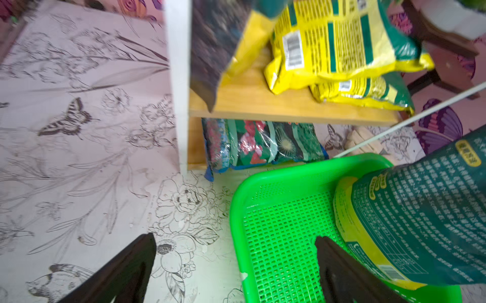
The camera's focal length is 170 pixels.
Q1. The yellow bag at (336, 40): still ahead of the fingertips after they advance 20 centimetres in the direction they face? Return a boolean.
A1. false

Q2. What's the vertical misalignment between the gripper heading and the yellow bag at (336, 40), seen in the wrist cam, in centimetres? Round it.
A2. 10 centimetres up

Q3. Relative to the hand, does the yellow bag at (336, 40) fall on the left or right?
A3. right

